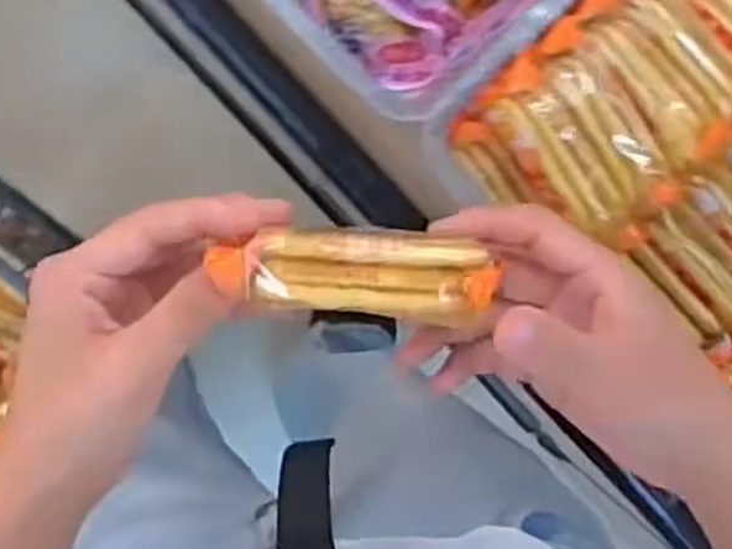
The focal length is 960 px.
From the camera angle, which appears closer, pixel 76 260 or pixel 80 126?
pixel 76 260

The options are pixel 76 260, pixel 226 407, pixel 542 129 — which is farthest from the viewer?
pixel 226 407

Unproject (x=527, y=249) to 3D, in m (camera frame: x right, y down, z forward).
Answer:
(0.058, -0.009, 0.350)

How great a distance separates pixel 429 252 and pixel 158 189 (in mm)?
919

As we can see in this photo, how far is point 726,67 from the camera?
447mm

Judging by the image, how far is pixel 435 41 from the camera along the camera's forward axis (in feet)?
1.54

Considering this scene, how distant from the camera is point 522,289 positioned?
0.36 meters

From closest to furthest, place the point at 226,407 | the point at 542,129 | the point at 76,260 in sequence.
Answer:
the point at 76,260 < the point at 542,129 < the point at 226,407

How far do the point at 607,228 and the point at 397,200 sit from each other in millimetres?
149

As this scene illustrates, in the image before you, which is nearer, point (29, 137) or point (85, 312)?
point (85, 312)

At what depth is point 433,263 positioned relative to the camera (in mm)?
315

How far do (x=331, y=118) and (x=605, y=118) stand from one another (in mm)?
174

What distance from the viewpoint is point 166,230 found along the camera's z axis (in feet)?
1.05

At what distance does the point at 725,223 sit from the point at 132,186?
0.85 m

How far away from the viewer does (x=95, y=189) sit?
1.20m

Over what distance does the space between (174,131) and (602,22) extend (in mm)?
801

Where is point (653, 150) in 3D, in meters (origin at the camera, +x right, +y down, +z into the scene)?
(0.132, -0.057, 0.444)

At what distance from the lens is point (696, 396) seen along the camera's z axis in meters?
0.33

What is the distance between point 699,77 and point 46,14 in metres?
0.90

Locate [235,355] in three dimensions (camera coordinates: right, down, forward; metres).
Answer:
(-0.171, 0.106, 1.260)

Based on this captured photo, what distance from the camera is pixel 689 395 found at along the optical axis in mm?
334

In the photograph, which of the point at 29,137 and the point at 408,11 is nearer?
the point at 408,11

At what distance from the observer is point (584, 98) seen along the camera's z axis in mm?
436
